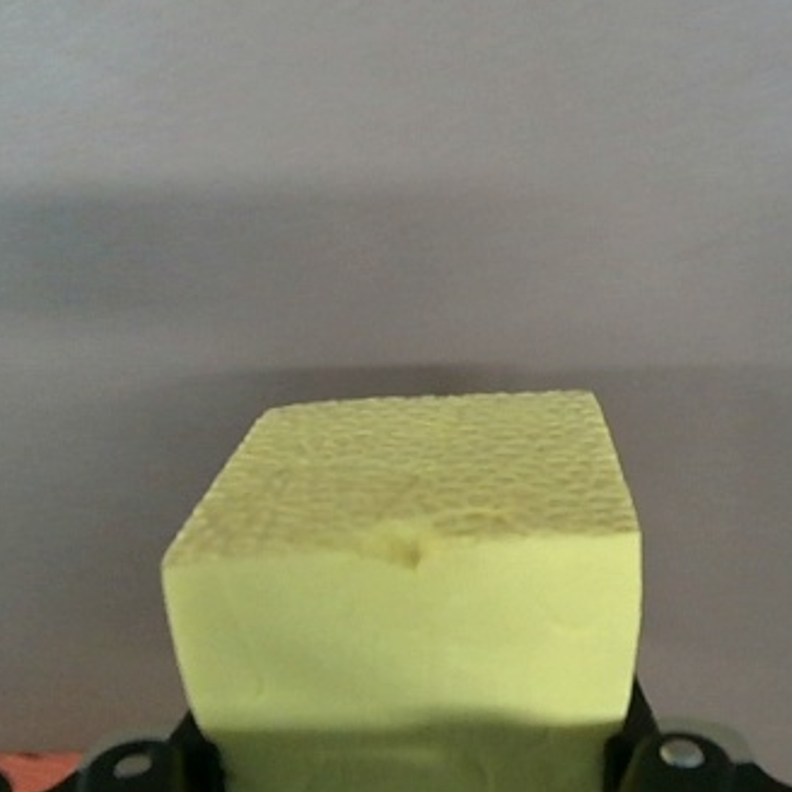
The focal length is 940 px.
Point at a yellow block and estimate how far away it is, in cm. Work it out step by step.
Position in the image: (404, 573)
Edges: (177, 645), (636, 645)
Span in the image = 636 - 177 = 459 px
Real span ≈ 5.5 cm
Distance from the camera = focal length · real span / span in the image = 940 · 5.5 / 459 = 11.3 cm
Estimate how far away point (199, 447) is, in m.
0.223
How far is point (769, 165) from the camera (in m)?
0.200
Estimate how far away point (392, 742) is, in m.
0.113
